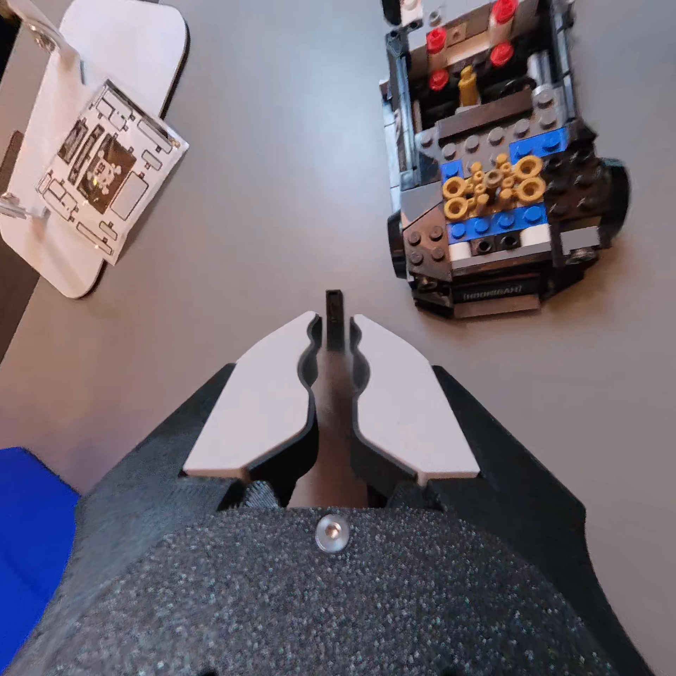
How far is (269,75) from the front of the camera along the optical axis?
17.4 cm

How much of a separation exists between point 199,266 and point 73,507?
198 mm

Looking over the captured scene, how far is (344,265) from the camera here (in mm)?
152

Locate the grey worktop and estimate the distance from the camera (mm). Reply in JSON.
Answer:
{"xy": [256, 183], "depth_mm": 174}

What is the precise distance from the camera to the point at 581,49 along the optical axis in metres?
0.117

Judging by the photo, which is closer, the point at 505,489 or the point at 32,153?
the point at 505,489

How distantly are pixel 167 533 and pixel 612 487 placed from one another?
14.8 centimetres

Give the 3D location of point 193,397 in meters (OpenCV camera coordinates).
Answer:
(-0.041, 0.017, 0.080)

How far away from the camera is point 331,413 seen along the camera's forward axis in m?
0.151

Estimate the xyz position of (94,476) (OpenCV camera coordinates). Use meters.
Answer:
(-0.186, 0.106, 0.216)

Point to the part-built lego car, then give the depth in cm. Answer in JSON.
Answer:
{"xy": [505, 175], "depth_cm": 9.7}

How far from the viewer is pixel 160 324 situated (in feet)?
0.654

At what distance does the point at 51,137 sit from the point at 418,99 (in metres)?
0.317

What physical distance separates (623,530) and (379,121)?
20.7 cm

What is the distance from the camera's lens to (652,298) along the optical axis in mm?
106

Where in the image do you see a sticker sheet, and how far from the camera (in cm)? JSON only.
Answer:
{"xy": [99, 175], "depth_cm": 20.6}

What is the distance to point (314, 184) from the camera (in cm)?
16.0

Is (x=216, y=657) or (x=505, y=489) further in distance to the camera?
(x=505, y=489)

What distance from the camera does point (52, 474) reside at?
23.0cm

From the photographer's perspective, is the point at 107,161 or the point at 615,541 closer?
the point at 615,541
